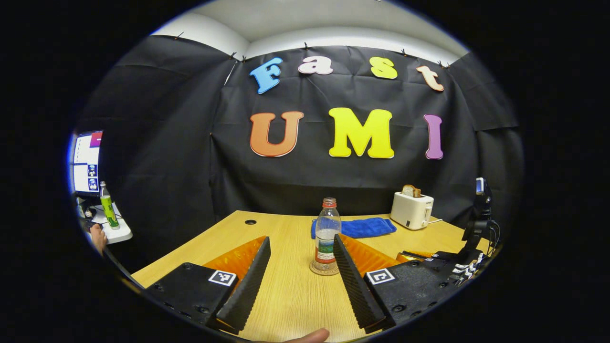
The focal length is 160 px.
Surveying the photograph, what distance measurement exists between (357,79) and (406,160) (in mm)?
591

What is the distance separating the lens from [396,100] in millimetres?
660

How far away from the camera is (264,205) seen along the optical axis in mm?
732

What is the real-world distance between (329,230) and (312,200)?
0.43m

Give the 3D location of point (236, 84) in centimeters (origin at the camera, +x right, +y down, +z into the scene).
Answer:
(-45.2, -66.4, 77.6)

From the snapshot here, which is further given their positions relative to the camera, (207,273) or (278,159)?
(278,159)

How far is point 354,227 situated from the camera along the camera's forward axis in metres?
0.51

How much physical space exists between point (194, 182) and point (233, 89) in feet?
2.28

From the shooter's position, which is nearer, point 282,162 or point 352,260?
point 352,260

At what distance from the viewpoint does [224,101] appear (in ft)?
2.51

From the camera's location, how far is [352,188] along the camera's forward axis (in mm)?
682

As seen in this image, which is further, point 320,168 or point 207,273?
point 320,168

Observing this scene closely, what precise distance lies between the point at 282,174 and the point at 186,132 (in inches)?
23.19

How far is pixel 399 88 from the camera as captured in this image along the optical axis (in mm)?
648

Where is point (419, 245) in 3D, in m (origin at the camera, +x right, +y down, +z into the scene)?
(0.394, 0.286, 0.347)

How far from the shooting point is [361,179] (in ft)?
2.24

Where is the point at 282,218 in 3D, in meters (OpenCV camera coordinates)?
(-0.104, 0.246, 0.657)

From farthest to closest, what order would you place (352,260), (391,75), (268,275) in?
(391,75)
(268,275)
(352,260)

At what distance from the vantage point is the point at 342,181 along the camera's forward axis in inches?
26.95

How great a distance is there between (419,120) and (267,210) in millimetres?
1027

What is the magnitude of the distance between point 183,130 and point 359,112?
0.93 meters

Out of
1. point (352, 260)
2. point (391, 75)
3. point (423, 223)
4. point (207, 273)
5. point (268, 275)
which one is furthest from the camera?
point (391, 75)

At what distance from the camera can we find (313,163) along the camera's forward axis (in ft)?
2.30
